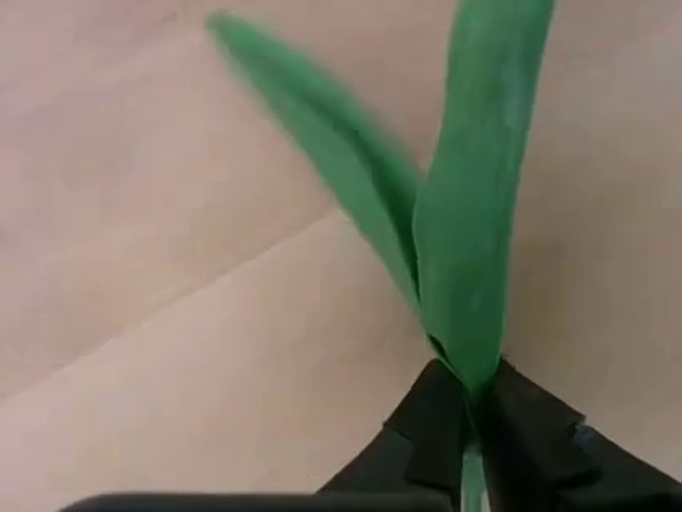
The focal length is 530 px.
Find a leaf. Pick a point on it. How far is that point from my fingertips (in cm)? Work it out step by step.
Where the fingertips would meet: pixel (464, 389), depth ≈ 11.0 cm
Leaf: pixel (362, 161), depth ≈ 9.8 cm
Ahead = object depth - fingertip depth = 9.8 - 11.0 = -1.2 cm
Right of the fingertips ≈ -2.0 cm
Down from the fingertips ≈ -4.4 cm
Straight-line distance = √(ahead² + right² + down²) = √((-1.2)² + (-2.0)² + (-4.4)²) = 5.0 cm
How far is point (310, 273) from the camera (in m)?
0.11
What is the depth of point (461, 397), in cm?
8.6
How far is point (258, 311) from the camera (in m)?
0.11
